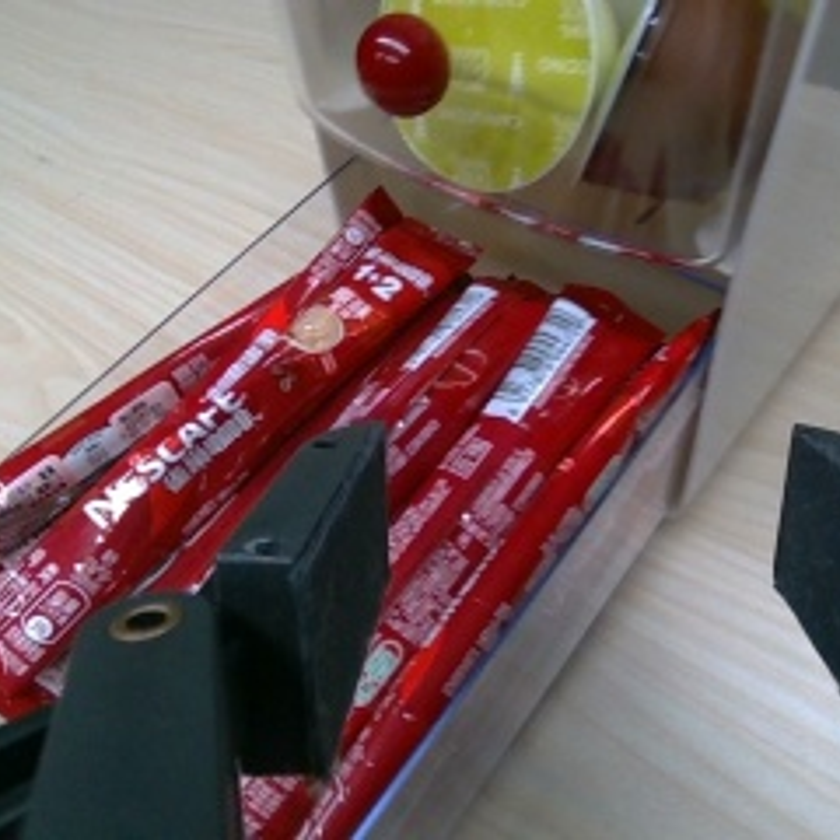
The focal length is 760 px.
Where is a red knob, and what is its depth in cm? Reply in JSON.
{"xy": [400, 64], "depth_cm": 13.3}
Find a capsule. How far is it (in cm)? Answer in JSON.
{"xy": [523, 82], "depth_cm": 15.0}
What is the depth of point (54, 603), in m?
0.15
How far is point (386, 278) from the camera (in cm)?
19.4
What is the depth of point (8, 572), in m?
0.15
